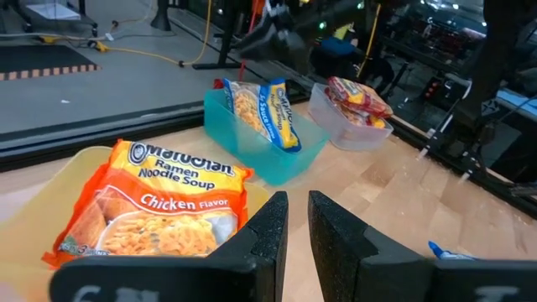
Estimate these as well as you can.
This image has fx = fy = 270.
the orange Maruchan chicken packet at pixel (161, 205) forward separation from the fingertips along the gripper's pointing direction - 3.6 inches
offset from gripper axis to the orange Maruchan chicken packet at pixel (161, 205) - left by 3.8 inches, down by 2.2 inches
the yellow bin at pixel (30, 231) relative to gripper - left by 7.1 inches, down by 2.4 inches, forward by 2.5 inches
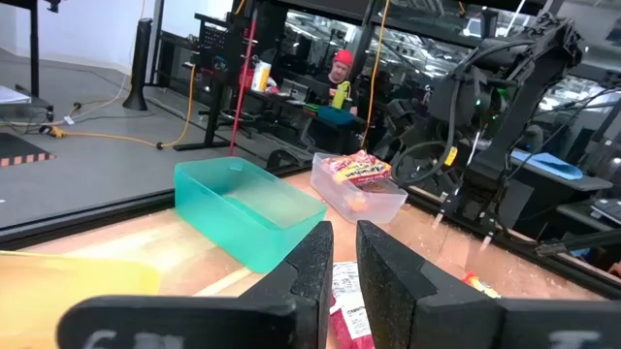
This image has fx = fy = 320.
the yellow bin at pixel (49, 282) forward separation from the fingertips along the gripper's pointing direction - 3.2 inches
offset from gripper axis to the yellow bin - left by 7.7 inches, down by 3.5 inches
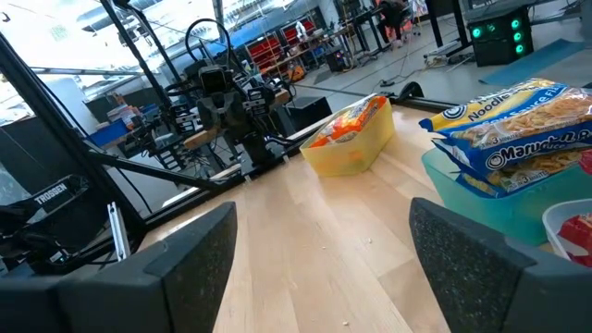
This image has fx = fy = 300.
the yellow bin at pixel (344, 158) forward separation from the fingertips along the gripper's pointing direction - 16.4 inches
